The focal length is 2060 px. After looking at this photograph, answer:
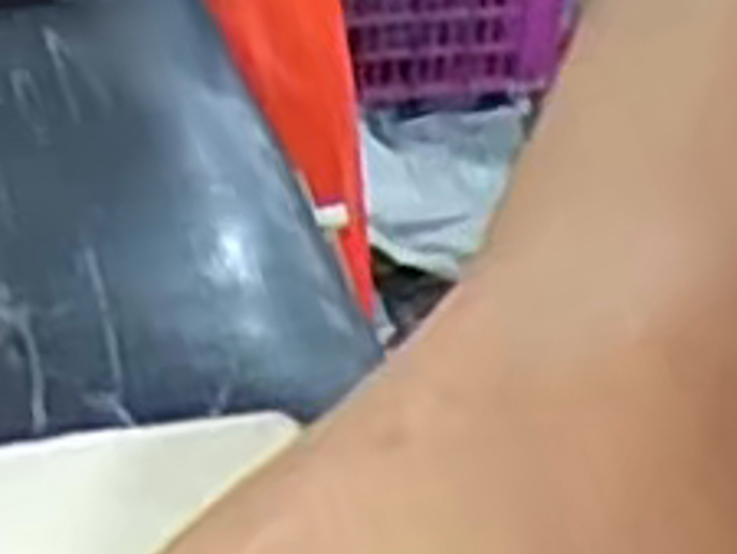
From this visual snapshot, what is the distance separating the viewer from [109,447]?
0.993ft

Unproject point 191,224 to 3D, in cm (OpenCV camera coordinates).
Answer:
(-3.6, -1.1, 41.6)

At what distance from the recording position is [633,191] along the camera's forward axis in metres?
0.195

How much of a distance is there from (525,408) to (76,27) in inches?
12.84

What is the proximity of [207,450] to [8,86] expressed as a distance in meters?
0.169

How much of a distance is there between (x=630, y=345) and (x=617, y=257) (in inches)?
0.47

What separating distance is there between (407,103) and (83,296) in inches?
74.56

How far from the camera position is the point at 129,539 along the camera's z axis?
288 millimetres

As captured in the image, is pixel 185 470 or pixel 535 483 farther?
pixel 185 470

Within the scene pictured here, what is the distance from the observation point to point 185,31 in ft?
1.597

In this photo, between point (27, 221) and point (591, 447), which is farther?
point (27, 221)

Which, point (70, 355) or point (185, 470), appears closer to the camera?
point (185, 470)

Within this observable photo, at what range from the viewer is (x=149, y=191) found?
41.9 cm

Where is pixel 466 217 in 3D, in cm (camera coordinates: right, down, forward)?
(9.1, -5.5, 192.0)

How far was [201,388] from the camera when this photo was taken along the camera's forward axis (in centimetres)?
35.9

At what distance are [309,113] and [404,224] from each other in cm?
118.7

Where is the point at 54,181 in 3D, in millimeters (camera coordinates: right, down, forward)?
(-62, -19, 406)

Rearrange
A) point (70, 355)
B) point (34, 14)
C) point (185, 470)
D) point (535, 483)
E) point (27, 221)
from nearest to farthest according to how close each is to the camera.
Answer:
point (535, 483) → point (185, 470) → point (70, 355) → point (27, 221) → point (34, 14)

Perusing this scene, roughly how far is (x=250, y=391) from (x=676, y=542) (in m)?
0.201

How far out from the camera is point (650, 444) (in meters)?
0.171

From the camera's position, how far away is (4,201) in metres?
0.401

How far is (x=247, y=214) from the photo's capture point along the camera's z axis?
43.0cm

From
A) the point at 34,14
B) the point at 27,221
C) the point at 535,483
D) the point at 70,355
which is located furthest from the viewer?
the point at 34,14
